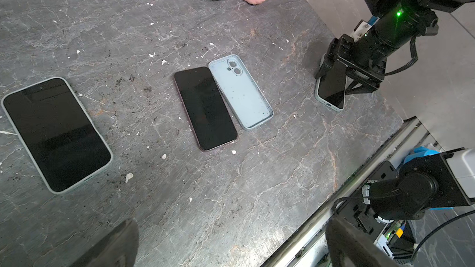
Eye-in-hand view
Query: the depth at the phone at 67,147? Answer in centimetres. Answer in JSON.
Result: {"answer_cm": 25.2}
Query: What is the distance between the phone at 67,147 and the pale blue case at 240,91, measured point to point? Answer in centimetres. Answer in JSON.
Result: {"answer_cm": 28.1}
Query: How long is the phone at 67,147 physically? Answer in centimetres. Answer in JSON.
Result: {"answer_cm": 15.0}
